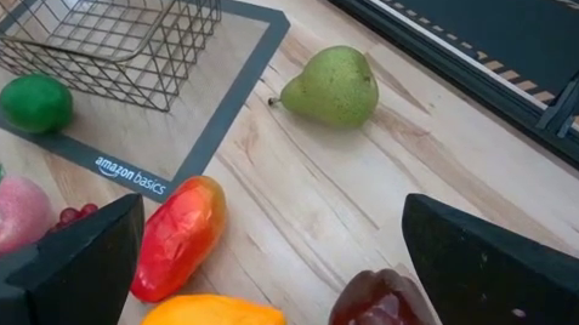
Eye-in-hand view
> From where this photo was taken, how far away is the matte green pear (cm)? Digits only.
36.8
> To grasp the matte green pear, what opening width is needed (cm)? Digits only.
7.9
